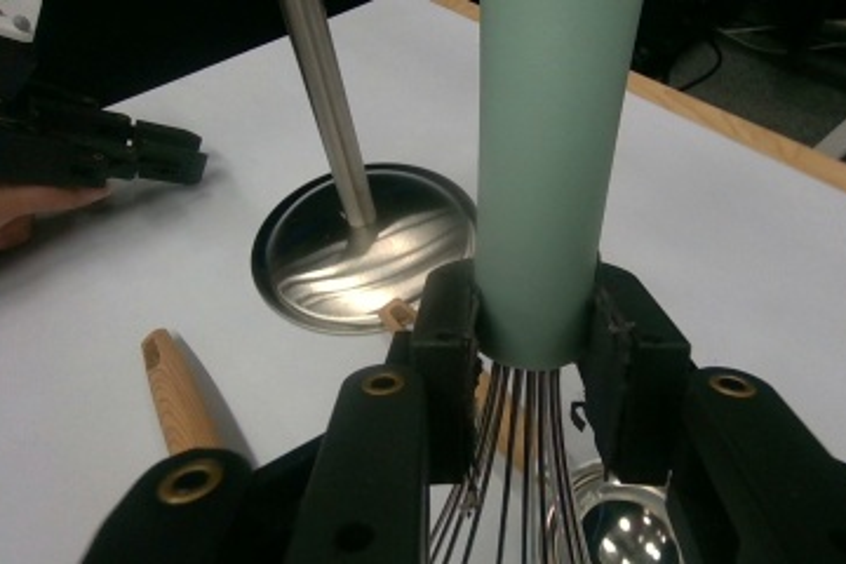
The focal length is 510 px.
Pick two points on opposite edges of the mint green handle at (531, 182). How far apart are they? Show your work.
Actual size: about 2.1 cm
Opposite edges: (481, 181), (608, 185)
Size in pixels = sqrt((608 - 481)^2 + (185 - 181)^2) = 127 px
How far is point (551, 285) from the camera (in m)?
0.09
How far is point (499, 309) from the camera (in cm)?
9.2
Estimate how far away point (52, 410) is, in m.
0.26
